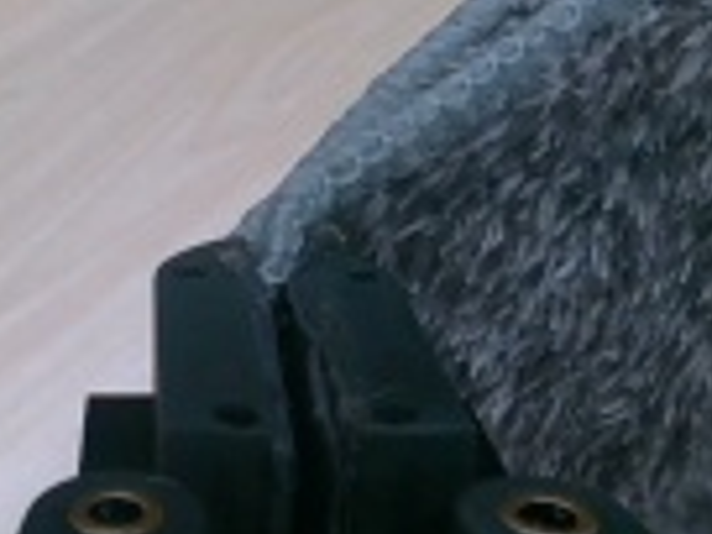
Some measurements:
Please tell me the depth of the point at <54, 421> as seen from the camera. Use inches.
around 9.9 inches
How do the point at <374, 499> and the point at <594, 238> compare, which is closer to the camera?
the point at <374, 499>
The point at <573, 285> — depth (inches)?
around 5.1 inches
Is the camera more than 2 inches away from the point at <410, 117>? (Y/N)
Y
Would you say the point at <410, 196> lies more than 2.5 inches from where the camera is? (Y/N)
Y
